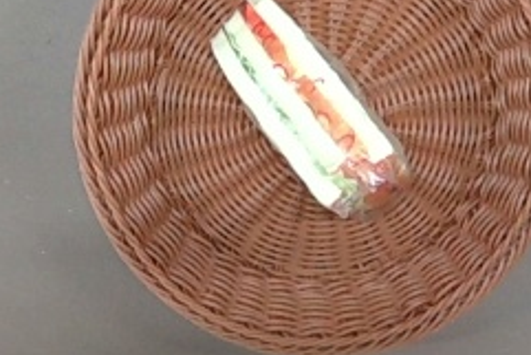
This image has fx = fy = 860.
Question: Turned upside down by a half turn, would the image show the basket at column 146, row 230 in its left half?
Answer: no

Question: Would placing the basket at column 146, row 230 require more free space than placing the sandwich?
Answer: yes

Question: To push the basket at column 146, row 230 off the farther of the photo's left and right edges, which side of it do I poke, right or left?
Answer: left

